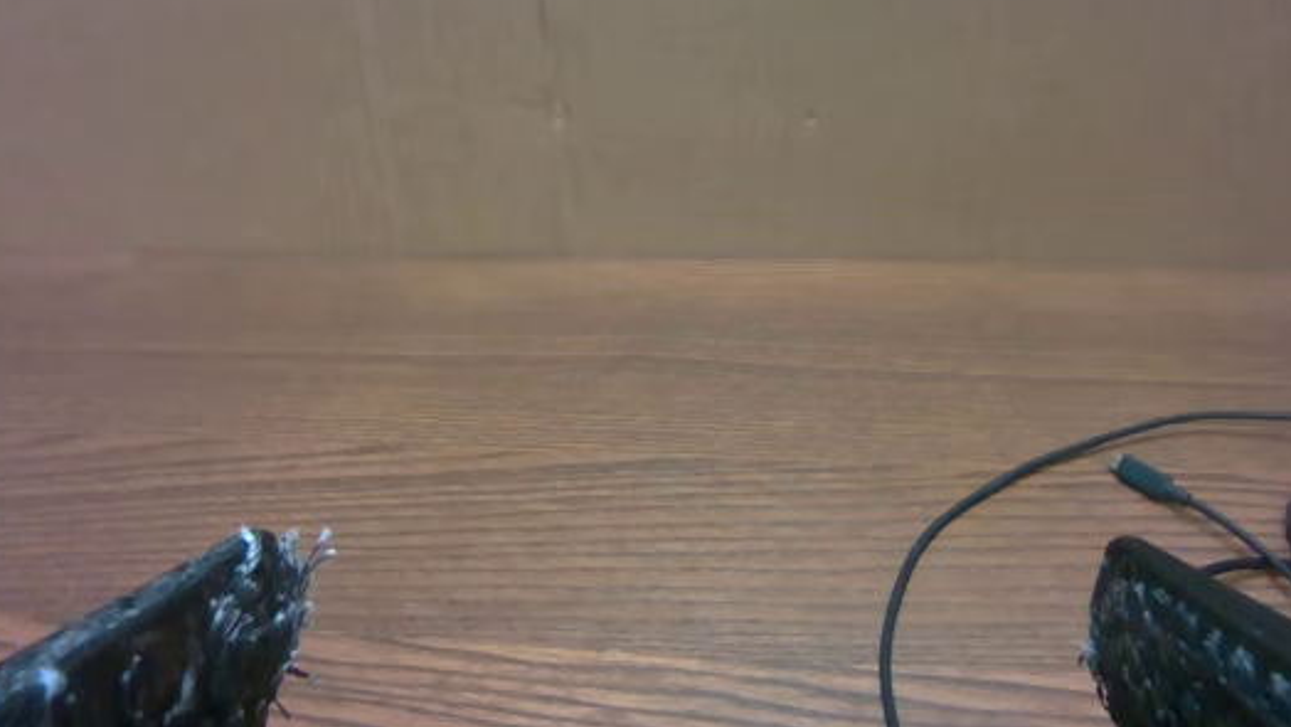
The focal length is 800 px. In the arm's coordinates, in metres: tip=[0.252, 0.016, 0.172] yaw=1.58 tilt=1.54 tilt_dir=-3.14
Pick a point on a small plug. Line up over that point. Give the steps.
Small plug: at (1134, 471)
Where the gripper would land: below the picture
Gap right in the picture ≈ 0.201 m
Gap up in the picture ≈ 0.235 m
Picture right, in the arm's axes = (cos(yaw), sin(yaw)) = (cos(1.58), sin(1.58)) = (-0.009, 1.000)
Picture up, in the arm's axes = (-sin(yaw), cos(yaw)) = (-1.000, -0.009)
Move = gap right * picture right + gap up * picture up = 0.201 * (-0.009, 1.000) + 0.235 * (-1.000, -0.009) = (-0.237, 0.199) m
New position = tip + move = (0.252, 0.016) + (-0.237, 0.199) = (0.015, 0.215) m
Distance to move = sqrt((-0.237)^2 + 0.199^2) = 0.309 m
Already lined up (within 0.02 m)? 0.309 >= 0.02, so no
